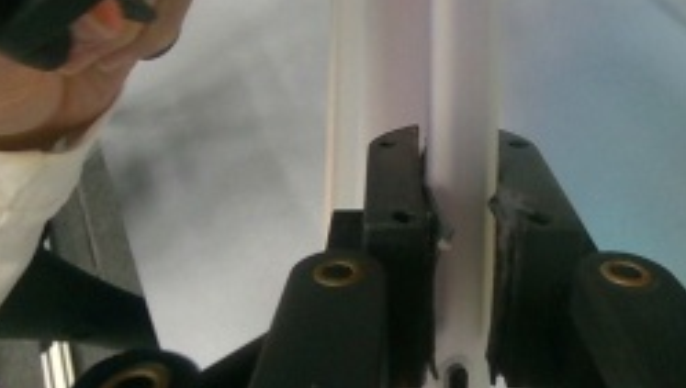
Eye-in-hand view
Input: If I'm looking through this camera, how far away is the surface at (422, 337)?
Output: approximately 3.2in
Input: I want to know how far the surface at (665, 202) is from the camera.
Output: approximately 7.3in
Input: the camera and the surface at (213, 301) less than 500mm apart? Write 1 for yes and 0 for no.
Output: 1
